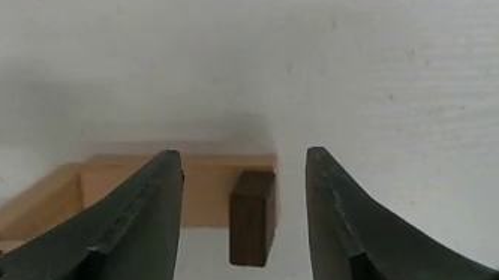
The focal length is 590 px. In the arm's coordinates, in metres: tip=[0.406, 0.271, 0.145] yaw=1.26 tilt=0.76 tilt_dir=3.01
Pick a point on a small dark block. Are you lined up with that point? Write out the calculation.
Small dark block: at (252, 208)
Going straight down, the gripper lands at: (296, 94)
Offset right in the image ~ -0.013 m
Offset up in the image ~ -0.039 m
Image right, in the arm's axes = (cos(yaw), sin(yaw)) = (cos(1.26), sin(1.26)) = (0.306, 0.952)
Image up, in the arm's axes = (-sin(yaw), cos(yaw)) = (-0.952, 0.306)
Move = offset right * image right + offset up * image up = -0.013 * (0.306, 0.952) + (-0.039) * (-0.952, 0.306) = (0.033, -0.024) m
New position = tip + move = (0.406, 0.271) + (0.033, -0.024) = (0.439, 0.247) m
Length of the move = sqrt(0.033**2 + (-0.024)**2) = 0.041 m
Lined up (within 0.02 m)? 0.041 >= 0.02, so no
